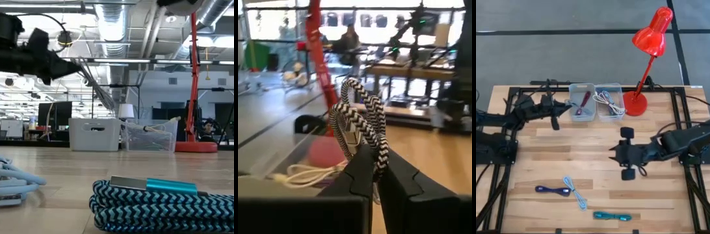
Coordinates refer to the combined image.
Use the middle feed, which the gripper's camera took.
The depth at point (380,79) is 6.3 feet.
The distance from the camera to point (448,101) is 2.0 feet.
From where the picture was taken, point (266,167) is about 1.1 feet away.
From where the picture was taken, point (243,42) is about 12.3 feet away.
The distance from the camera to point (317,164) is 1.4 feet.
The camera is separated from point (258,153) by 6.7 feet.
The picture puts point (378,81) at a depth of 6.3 feet.
